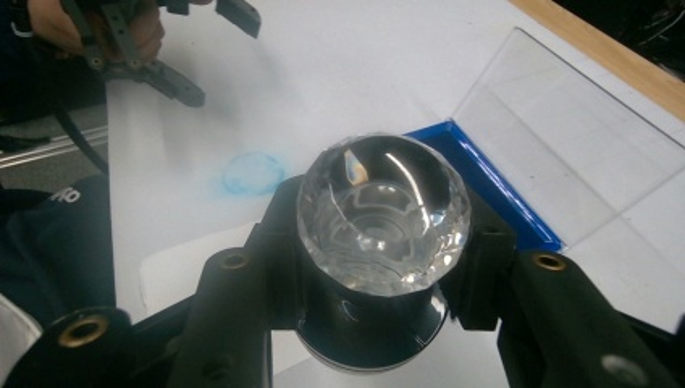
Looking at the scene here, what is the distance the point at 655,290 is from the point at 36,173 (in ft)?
4.526

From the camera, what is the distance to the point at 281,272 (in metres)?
0.076

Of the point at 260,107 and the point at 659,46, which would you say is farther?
the point at 659,46

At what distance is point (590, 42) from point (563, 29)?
1.48 inches

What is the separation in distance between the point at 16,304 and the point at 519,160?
0.392m

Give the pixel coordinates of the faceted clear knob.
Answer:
(374, 212)

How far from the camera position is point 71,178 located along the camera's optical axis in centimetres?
102.9

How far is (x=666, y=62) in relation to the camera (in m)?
1.522

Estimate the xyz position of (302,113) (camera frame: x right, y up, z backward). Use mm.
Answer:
(-35, 74, -321)

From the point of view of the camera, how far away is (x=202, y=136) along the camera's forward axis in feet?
0.986

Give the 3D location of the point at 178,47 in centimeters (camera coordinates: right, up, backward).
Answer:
(-17.5, 15.8, -37.5)

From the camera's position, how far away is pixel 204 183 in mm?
271

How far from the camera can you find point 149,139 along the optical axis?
0.297 m

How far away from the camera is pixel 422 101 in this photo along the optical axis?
33.8cm

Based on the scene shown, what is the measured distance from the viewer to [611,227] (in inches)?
10.16

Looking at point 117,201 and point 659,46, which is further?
point 659,46

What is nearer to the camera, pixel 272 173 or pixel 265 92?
pixel 272 173

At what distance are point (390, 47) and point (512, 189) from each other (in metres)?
0.220
